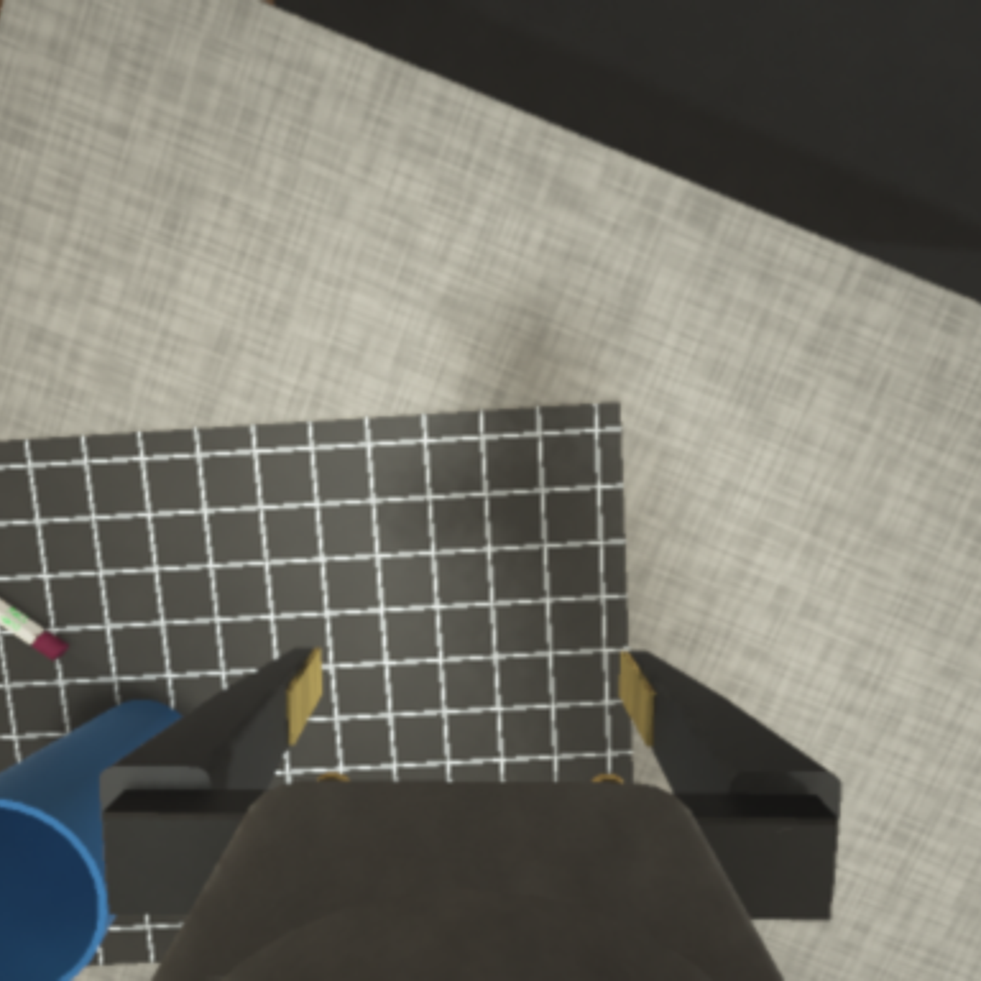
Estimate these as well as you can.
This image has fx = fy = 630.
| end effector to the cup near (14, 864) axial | 0.13 metres. |
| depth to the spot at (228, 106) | 0.31 metres. |
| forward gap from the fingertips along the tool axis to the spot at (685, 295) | 0.19 metres. |
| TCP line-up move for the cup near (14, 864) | Left 0.21 metres, down 0.15 metres. |
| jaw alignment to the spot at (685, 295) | Right 0.11 metres, up 0.12 metres. |
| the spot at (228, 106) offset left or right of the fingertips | Left 0.12 metres. |
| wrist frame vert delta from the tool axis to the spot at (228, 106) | Up 0.21 metres. |
